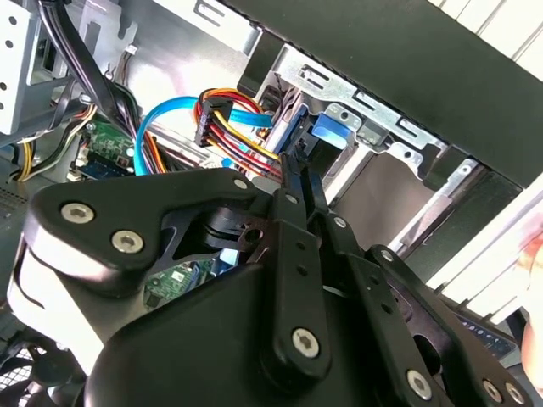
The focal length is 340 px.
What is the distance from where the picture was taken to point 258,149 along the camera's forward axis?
15.7 centimetres

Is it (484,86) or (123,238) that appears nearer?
(123,238)

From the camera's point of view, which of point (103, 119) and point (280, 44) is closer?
point (280, 44)

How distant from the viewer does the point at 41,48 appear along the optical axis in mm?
284

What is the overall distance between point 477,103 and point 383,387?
116 millimetres

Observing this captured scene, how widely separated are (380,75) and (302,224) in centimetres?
6.8

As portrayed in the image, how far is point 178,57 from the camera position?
0.973 feet

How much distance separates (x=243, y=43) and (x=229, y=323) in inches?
4.24

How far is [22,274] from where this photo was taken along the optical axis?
0.075 m

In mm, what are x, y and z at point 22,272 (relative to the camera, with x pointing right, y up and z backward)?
(-56, -16, -75)

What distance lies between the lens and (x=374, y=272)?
9.8 cm

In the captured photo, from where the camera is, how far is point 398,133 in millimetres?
144

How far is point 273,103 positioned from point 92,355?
23.5 centimetres

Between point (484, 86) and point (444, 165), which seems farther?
point (444, 165)

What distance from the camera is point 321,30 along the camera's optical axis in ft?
0.405

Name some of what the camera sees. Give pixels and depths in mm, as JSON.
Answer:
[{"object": "disk", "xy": [328, 134], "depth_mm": 152}]

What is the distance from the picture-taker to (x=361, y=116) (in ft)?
0.501

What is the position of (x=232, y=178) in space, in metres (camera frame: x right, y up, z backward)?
(-0.013, 0.008, -0.115)
